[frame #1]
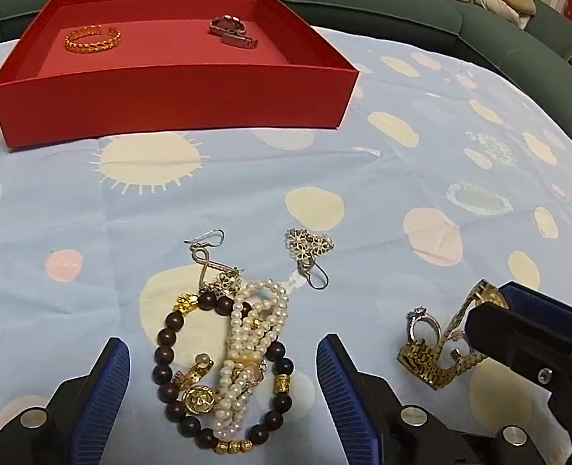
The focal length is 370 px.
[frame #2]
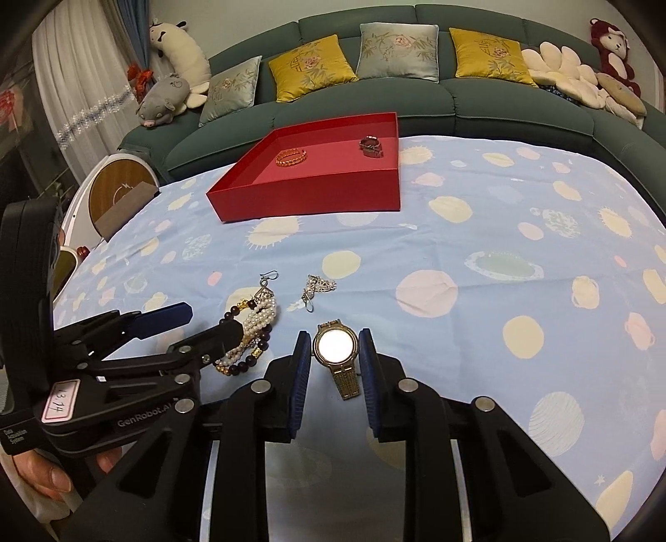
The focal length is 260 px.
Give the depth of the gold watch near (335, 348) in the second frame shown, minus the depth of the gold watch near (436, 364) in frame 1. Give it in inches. -1.9
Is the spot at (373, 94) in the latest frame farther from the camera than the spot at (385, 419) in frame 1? Yep
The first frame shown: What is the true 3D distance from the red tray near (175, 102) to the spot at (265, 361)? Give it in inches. 6.3
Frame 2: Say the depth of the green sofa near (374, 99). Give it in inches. 31.0
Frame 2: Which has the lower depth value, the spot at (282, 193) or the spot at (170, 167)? spot at (282, 193)
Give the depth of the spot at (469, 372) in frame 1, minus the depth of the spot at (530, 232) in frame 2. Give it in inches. -1.3
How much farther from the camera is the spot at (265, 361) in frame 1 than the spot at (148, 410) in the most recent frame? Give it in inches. 3.0
